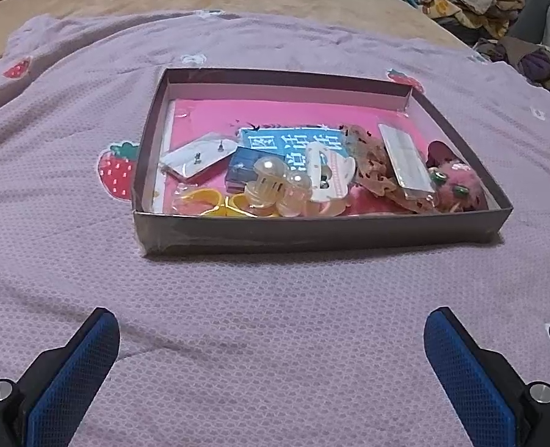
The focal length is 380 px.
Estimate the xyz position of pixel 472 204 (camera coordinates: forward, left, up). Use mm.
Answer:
(282, -165, 15)

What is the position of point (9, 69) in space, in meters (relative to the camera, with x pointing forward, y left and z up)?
(0.365, 0.342, 0.196)

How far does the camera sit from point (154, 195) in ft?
0.938

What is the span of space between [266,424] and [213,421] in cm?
2.8

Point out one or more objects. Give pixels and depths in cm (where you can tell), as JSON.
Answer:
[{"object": "blue printed card", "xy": [289, 142], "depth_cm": 35.3}, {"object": "long clear packet", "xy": [405, 157]}, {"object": "shallow dark box", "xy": [319, 234], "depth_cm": 25.1}, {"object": "lilac blanket", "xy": [270, 432], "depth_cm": 17.5}]

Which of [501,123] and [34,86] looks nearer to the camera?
[34,86]

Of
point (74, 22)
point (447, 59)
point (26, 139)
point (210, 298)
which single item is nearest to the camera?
point (210, 298)

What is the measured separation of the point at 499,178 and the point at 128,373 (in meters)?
0.402

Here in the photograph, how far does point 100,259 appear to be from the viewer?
237 millimetres

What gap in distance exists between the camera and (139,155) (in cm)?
26.2

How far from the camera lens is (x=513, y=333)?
23.4 cm

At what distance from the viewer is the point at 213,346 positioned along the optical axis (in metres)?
0.205

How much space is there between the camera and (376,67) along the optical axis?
533 millimetres

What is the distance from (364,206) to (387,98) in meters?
0.212

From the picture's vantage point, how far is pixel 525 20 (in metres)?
1.413

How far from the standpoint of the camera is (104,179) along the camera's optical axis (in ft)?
0.939

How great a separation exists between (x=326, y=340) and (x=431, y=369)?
0.071 metres
